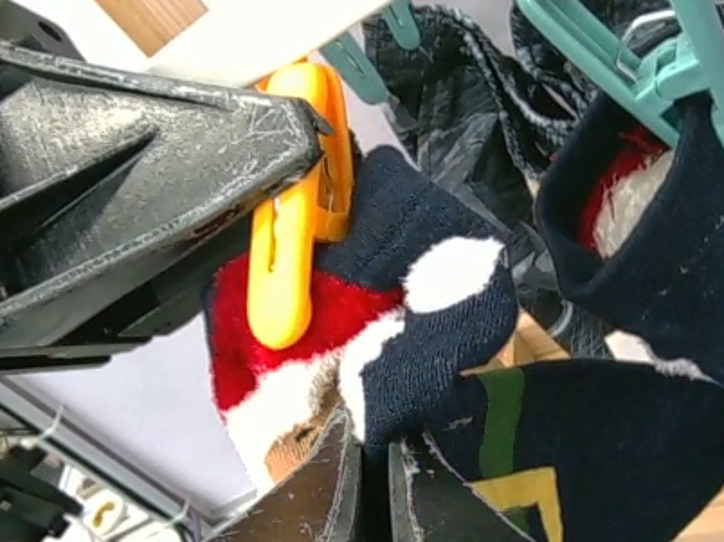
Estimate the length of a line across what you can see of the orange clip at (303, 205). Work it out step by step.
Real size ≈ 1.7 cm
Endpoints: (263, 202), (349, 210)
Size in the image = √((349 − 263)² + (210 − 202)²) = 86 px
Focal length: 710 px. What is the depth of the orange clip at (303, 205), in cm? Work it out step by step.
Depth = focal length × real size / size in the image = 710 × 1.7 / 86 = 14.0 cm
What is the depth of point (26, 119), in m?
0.15
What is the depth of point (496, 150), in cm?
45.0
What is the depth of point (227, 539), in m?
0.08
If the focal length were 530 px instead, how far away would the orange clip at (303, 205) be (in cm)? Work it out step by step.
Depth = focal length × real size / size in the image = 530 × 1.7 / 86 = 10.5 cm
